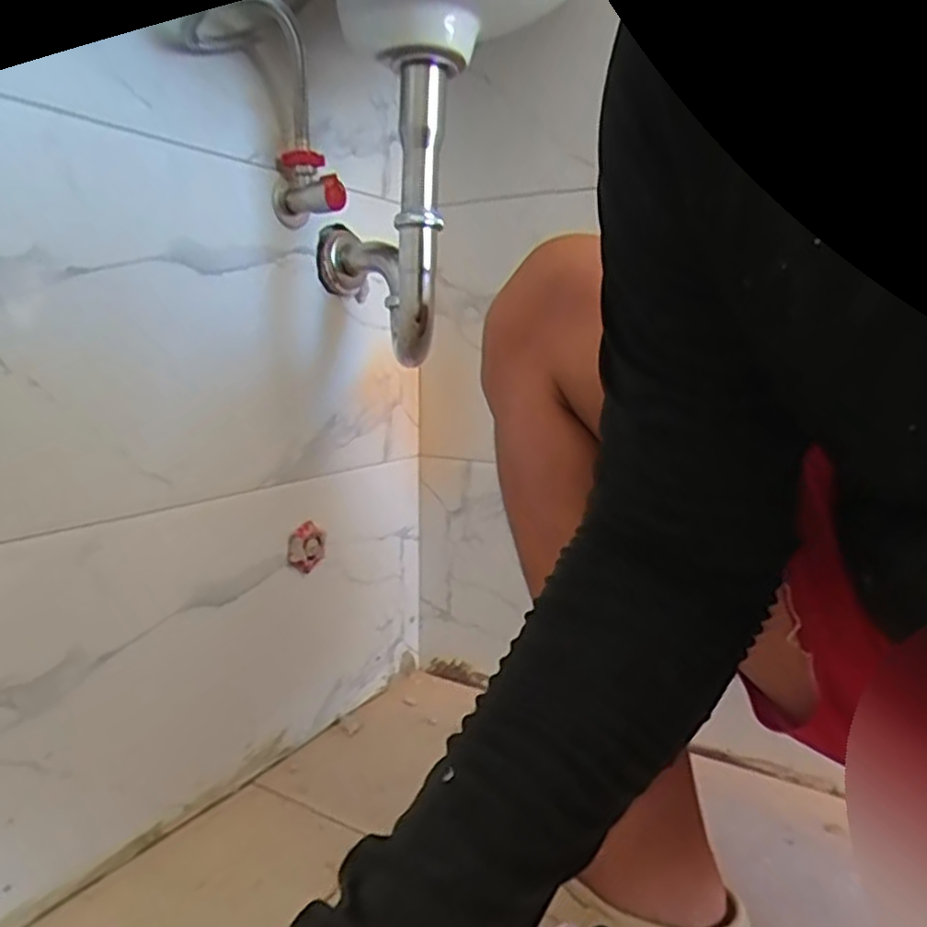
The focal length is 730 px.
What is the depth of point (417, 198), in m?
0.636
